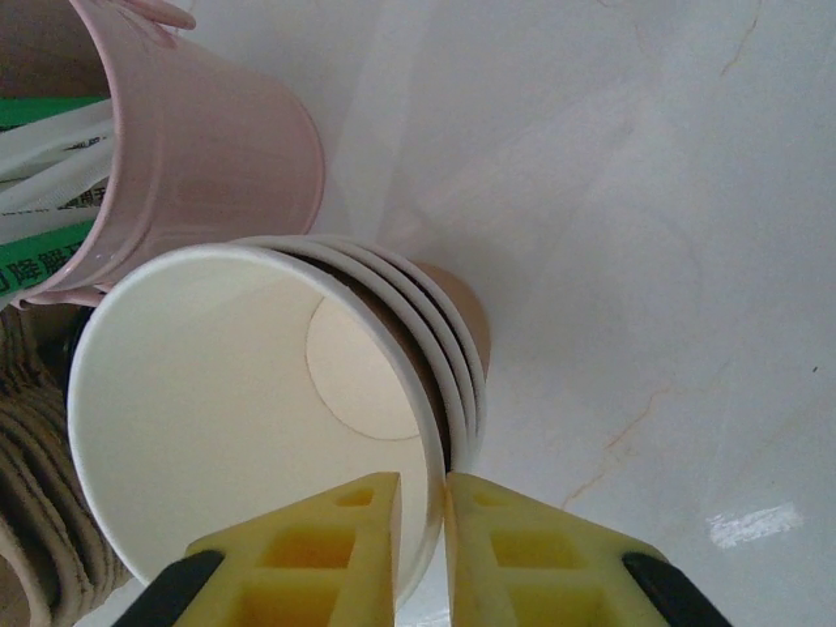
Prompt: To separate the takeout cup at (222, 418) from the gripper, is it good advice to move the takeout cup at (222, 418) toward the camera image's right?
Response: no

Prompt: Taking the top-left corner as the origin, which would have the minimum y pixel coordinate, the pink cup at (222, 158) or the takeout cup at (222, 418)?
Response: the pink cup

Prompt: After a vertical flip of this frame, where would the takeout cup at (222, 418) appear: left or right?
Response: left

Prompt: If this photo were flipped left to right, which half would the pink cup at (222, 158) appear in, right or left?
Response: right

